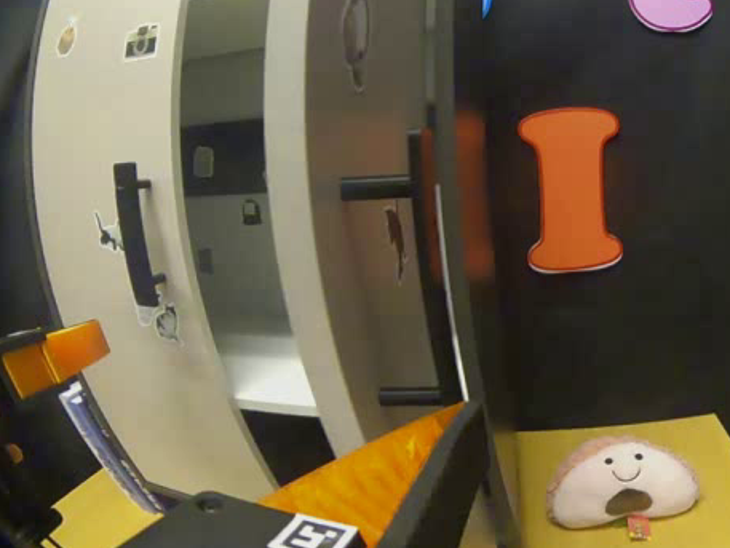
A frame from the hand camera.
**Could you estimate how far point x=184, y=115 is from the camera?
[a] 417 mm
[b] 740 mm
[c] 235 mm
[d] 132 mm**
[b]

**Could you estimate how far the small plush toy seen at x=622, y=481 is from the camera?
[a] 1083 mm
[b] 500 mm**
[b]

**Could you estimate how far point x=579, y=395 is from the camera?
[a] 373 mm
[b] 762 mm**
[b]

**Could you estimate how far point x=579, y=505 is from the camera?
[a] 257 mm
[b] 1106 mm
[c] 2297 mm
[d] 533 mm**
[d]

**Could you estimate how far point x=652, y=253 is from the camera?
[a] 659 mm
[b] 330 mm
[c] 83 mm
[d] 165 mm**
[a]

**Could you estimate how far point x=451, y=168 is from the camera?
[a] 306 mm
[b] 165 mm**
[a]

